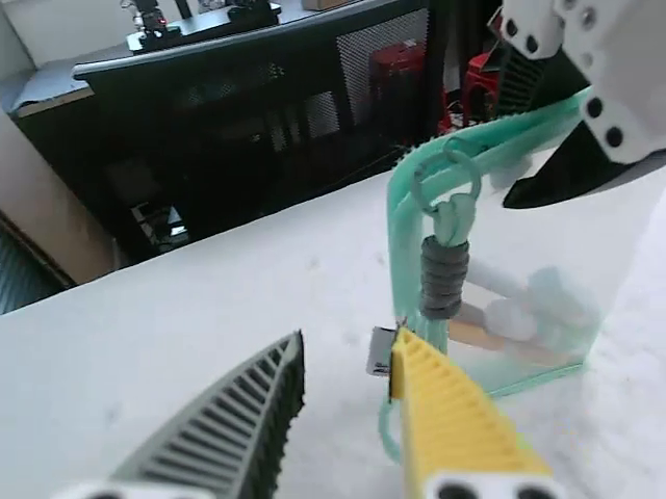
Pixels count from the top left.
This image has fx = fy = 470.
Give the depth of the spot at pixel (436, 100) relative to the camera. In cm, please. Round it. About 72 cm.
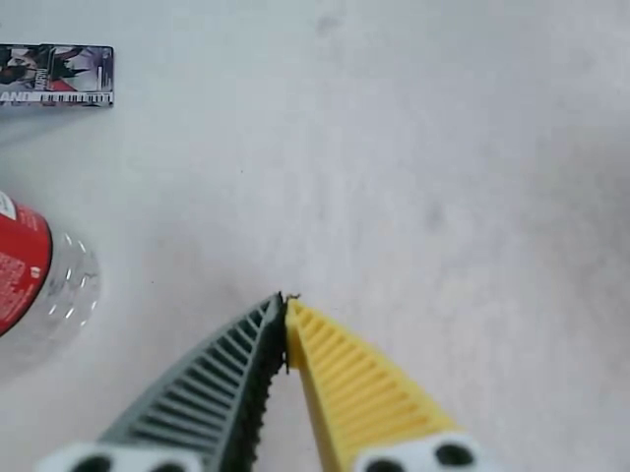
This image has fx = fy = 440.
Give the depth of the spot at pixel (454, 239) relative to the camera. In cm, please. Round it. About 19 cm.
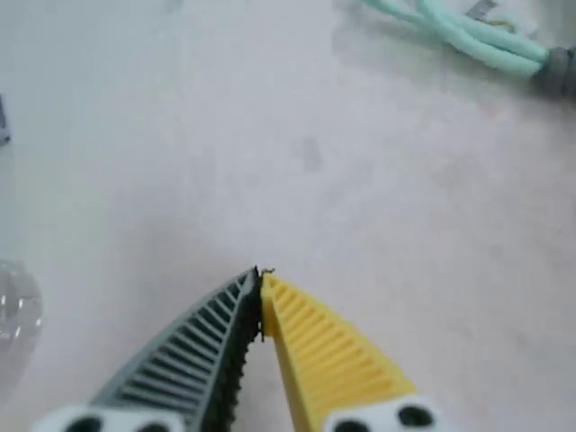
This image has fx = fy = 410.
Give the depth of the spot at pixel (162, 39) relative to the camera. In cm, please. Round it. About 24 cm.
